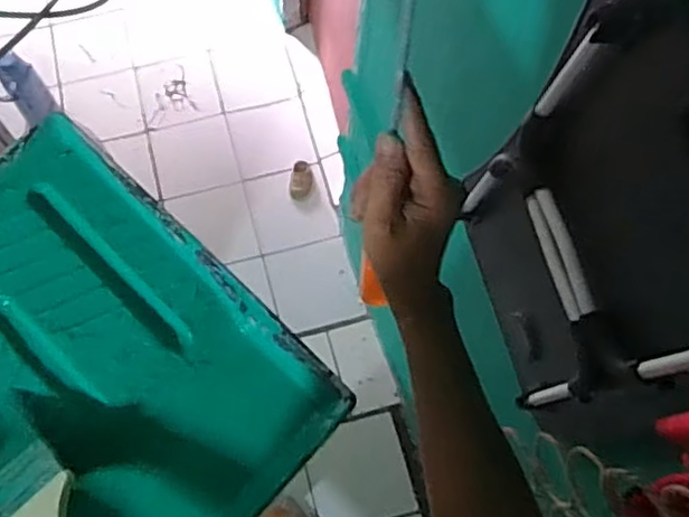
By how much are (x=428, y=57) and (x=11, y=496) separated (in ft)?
3.194

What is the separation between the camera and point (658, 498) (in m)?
0.689

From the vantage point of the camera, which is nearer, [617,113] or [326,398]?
[326,398]

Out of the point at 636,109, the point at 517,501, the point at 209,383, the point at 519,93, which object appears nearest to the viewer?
the point at 517,501

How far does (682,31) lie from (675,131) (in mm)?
82

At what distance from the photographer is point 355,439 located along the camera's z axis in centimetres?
217.0

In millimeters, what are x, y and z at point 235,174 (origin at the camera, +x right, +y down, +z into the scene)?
(-435, -333, 2658)

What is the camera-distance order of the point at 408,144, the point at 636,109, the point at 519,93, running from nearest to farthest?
1. the point at 408,144
2. the point at 636,109
3. the point at 519,93

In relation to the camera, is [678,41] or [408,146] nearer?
[408,146]

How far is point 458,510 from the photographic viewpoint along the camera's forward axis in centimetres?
48.2

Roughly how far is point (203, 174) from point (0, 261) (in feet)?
7.284

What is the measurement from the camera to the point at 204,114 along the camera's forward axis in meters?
2.724

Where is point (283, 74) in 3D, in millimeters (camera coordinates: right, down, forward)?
(-256, -747, 2754)

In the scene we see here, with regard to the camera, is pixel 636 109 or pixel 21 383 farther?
pixel 636 109

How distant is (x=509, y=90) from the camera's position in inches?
36.30

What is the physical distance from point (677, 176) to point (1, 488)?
59.0 centimetres

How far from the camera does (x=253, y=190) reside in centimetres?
251.1

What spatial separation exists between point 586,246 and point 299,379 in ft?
1.286

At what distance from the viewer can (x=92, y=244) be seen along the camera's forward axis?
1.834ft

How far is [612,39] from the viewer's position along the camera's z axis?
65.4 cm

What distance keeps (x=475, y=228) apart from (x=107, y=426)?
0.719m

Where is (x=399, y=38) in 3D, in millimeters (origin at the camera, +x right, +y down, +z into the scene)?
(99, -415, 1301)

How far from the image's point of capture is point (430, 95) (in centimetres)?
125.2
